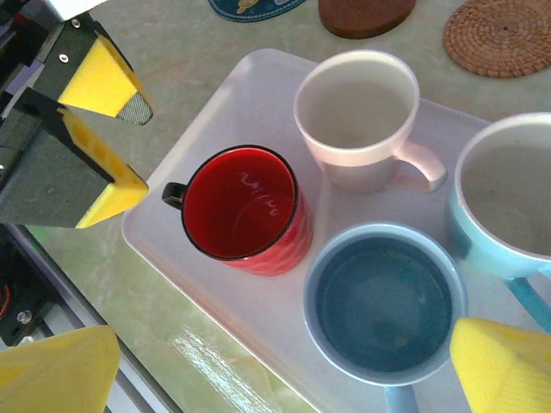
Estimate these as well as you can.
Prompt: If the red cup located at (242, 204) were shoved sideways into the grey-blue cup located at (385, 296), which side of the red cup located at (242, 204) would take the hit, left or right, as the camera sees it?
Response: right

Prompt: If this image were shown on a transparent display and viewed from its back, is the red cup located at (242, 204) to the left or right of the blue mug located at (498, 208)?
Response: right

Prompt: If the grey-blue cup located at (385, 296) drifted to the left in the image, would it gain clearance from the blue mug?
Response: yes

